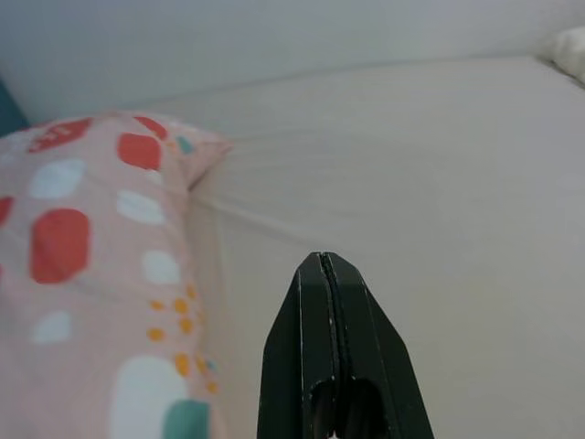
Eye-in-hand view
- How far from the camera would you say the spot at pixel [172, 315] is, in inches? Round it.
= 12
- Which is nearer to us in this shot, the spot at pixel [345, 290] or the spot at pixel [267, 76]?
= spot at pixel [345, 290]
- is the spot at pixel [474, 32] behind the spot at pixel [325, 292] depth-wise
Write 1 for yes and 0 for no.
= 1
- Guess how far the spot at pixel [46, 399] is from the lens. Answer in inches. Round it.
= 9
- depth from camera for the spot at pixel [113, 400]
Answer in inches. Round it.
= 10
